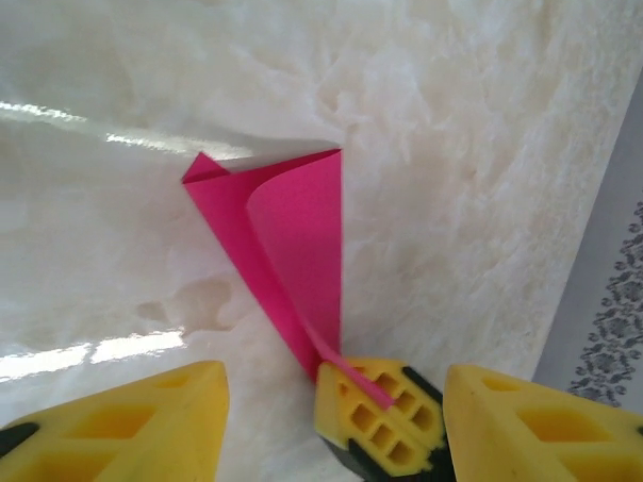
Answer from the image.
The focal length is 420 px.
depth of the paper near (x=293, y=228): 19 cm
left/right shift for the paper near (x=293, y=228): left 2 cm
